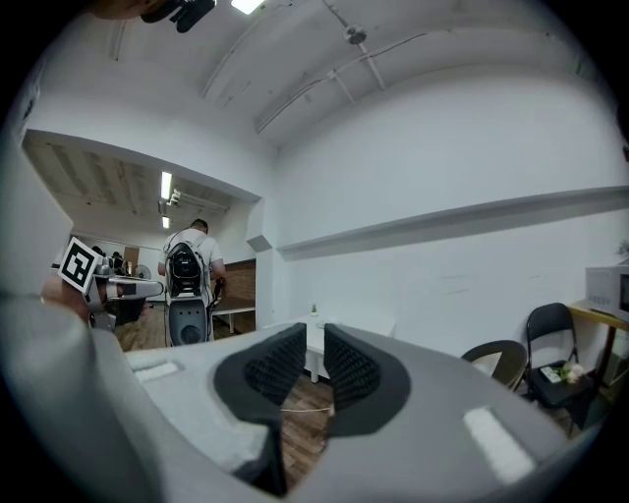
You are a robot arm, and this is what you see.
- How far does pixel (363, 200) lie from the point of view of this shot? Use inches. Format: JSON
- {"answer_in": 44.8}
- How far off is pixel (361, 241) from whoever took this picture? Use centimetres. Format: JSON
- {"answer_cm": 128.2}
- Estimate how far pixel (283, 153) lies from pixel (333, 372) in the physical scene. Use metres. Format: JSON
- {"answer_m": 2.569}
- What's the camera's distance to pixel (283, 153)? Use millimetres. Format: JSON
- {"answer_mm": 2032}
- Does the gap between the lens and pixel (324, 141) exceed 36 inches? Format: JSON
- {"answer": true}
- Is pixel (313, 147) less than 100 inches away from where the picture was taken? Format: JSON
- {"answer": true}
